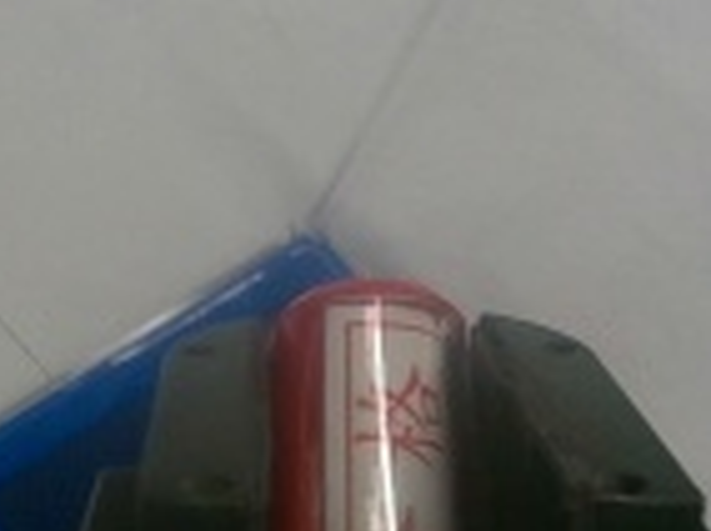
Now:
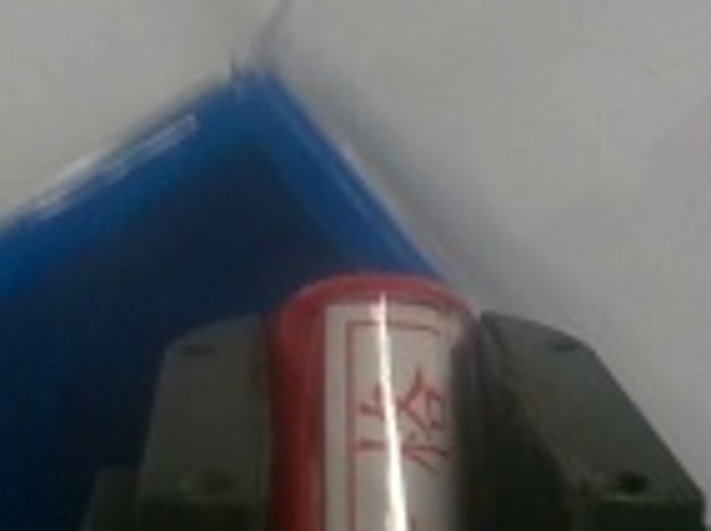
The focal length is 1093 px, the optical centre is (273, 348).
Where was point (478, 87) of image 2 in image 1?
[495, 246]
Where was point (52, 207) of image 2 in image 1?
[143, 344]
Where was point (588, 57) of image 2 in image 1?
[588, 220]
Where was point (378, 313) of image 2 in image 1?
moved
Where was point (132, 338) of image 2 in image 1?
hidden
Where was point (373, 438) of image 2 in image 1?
moved
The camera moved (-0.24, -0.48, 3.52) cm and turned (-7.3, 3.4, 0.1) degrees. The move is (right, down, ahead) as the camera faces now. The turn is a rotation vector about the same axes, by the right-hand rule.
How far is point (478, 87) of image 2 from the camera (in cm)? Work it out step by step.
Same point in image 1: (495, 246)
Lens distortion: small
Without the rotation = (495, 246) rotated by (7.3, -3.4, -0.1) degrees = (432, 104)
Disparity in x = 432 - 478 = -46 px
Pixels from centre = 432 - 273 = 159 px
Depth = (focal length · move right - pixels from centre · move ahead) / disparity = (1093 · (-0.24) - 159 · 3.52) / (-46) = (-262.32 - 559.68) / (-46) = -822 / (-46) = 17.9 cm
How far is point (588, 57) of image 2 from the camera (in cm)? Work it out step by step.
Same point in image 1: (588, 220)
Lens distortion: small
Without the rotation = (588, 220) rotated by (7.3, -3.4, -0.1) degrees = (525, 78)
Disparity in x = 525 - 588 = -63 px
Pixels from centre = 525 - 273 = 252 px
Depth = (focal length · move right - pixels from centre · move ahead) / disparity = (1093 · (-0.24) - 252 · 3.52) / (-63) = (-262.32 - 887.04) / (-63) = -1149.36 / (-63) = 18.2 cm
